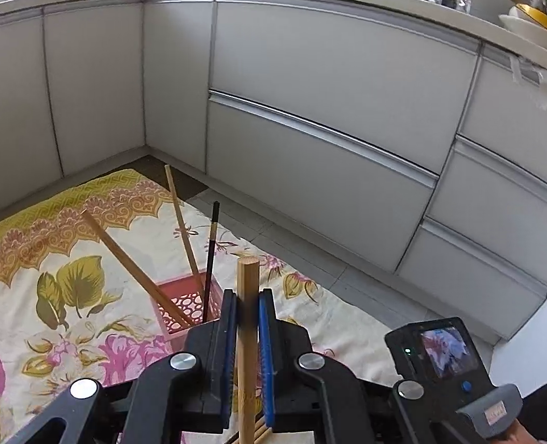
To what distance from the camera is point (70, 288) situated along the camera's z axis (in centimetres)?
41.0

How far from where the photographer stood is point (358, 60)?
0.66 meters

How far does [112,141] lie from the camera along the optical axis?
3.794ft

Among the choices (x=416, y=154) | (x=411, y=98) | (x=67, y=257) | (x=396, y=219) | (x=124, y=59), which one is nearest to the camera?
(x=67, y=257)

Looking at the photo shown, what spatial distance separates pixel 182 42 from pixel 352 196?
29.47 inches

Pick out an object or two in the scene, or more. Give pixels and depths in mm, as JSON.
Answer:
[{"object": "wooden chopstick", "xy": [248, 381], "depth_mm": 138}]

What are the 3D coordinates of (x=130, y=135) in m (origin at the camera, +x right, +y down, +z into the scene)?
(-0.600, -0.368, 1.222)

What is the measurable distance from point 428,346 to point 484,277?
0.64 meters

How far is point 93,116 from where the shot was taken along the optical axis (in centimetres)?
101.9

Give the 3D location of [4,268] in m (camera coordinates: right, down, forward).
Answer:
(-0.447, 0.079, 0.392)

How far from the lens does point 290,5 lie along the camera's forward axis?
2.210 feet

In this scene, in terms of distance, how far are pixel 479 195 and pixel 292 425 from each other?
0.74m

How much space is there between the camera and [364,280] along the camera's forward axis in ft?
3.16

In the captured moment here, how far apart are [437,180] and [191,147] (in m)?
0.85

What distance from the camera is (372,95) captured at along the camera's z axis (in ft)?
2.24

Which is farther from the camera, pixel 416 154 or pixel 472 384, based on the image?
pixel 416 154

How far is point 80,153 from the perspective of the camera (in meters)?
1.04

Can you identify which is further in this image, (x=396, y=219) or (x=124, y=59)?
(x=124, y=59)
